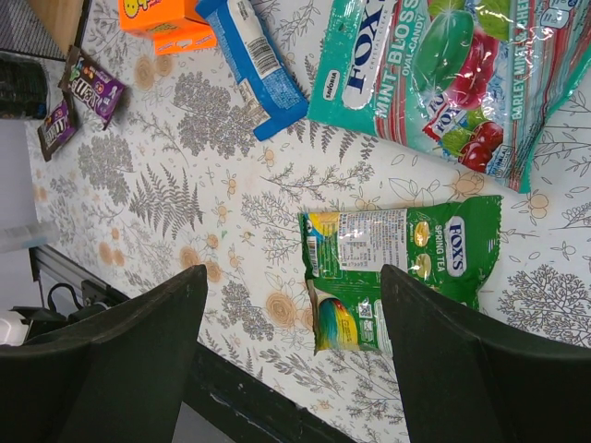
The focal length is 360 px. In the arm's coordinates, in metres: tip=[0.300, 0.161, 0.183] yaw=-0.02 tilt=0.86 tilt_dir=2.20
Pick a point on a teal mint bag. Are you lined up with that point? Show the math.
Teal mint bag: at (458, 80)
Where the gripper would land if lowered vertically: (413, 213)
Gap right in the picture ≈ 0.027 m
Gap up in the picture ≈ 0.091 m
Picture right, in the arm's axes = (cos(yaw), sin(yaw)) = (cos(-0.02), sin(-0.02)) = (1.000, -0.020)
Picture up, in the arm's axes = (-sin(yaw), cos(yaw)) = (0.020, 1.000)
Move = gap right × picture right + gap up × picture up = 0.027 × (1.000, -0.020) + 0.091 × (0.020, 1.000) = (0.029, 0.090) m
New position = tip + move = (0.300, 0.161) + (0.029, 0.090) = (0.329, 0.251) m
Distance to move = √(0.029² + 0.090²) = 0.095 m
Lined up (within 0.02 m)? 0.095 ≥ 0.02, so no
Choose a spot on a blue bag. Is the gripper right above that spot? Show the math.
Blue bag: at (275, 103)
Where the gripper would land if lowered vertically: (413, 213)
Gap right in the picture ≈ -0.126 m
Gap up in the picture ≈ 0.086 m
Picture right, in the arm's axes = (cos(yaw), sin(yaw)) = (cos(-0.02), sin(-0.02)) = (1.000, -0.020)
Picture up, in the arm's axes = (-sin(yaw), cos(yaw)) = (0.020, 1.000)
Move = gap right × picture right + gap up × picture up = -0.126 × (1.000, -0.020) + 0.086 × (0.020, 1.000) = (-0.124, 0.089) m
New position = tip + move = (0.300, 0.161) + (-0.124, 0.089) = (0.176, 0.250) m
Distance to move = √((-0.124)² + 0.089²) = 0.153 m
Lined up (within 0.02 m)? 0.153 ≥ 0.02, so no
